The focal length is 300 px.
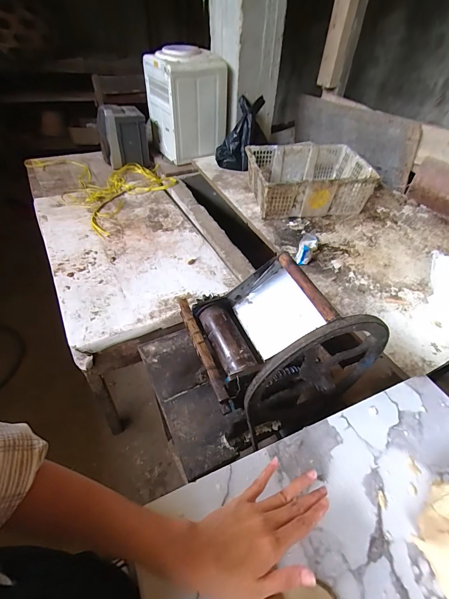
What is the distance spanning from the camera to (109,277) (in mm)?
1011

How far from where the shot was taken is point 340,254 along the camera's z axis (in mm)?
1096

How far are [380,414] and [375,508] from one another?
0.421ft

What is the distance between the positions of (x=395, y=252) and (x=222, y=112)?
1.093m

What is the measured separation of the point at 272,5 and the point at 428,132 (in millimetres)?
879

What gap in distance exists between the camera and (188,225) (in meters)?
1.249

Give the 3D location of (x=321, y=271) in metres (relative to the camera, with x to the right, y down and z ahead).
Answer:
(0.325, -0.096, 1.025)

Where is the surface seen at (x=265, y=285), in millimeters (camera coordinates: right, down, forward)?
(82, -28, 609)

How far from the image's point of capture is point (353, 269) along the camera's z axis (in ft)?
3.412

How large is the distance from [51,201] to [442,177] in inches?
65.62

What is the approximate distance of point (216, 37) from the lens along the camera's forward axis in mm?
1421

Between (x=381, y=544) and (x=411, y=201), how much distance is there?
1424mm

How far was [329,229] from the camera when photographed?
3.946 ft

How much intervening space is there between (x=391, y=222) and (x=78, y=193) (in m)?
1.371

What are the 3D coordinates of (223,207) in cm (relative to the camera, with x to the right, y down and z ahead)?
(-0.3, -47.9, 158.5)

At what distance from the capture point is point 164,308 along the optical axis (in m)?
0.924

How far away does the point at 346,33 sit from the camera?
1.466 meters

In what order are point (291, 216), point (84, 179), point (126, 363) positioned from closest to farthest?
1. point (126, 363)
2. point (291, 216)
3. point (84, 179)

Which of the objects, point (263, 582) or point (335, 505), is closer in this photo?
point (263, 582)

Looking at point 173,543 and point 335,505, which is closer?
point 173,543

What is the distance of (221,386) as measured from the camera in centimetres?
47.9

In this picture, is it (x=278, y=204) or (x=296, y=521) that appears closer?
(x=296, y=521)

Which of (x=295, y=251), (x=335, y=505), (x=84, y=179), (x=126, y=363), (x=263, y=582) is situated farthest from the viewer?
(x=84, y=179)
